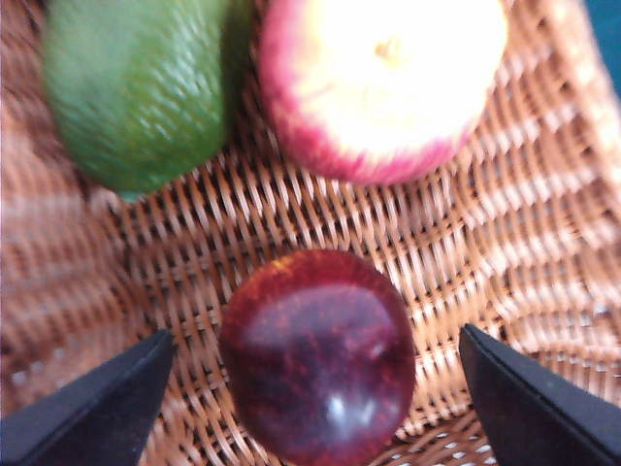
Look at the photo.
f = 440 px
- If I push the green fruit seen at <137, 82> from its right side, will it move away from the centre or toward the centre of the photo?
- away from the centre
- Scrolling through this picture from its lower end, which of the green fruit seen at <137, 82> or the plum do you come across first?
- the plum
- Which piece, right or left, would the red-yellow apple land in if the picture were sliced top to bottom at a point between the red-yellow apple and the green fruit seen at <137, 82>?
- right
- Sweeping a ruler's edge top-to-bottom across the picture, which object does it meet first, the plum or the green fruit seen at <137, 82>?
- the green fruit
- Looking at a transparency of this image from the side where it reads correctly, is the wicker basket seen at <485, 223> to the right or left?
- right
